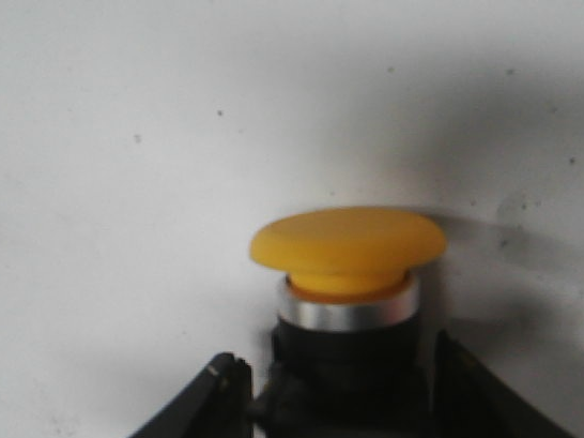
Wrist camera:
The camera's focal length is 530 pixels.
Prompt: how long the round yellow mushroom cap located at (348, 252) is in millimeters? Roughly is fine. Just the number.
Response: 41

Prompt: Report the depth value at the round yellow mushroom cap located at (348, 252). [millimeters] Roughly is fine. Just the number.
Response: 94

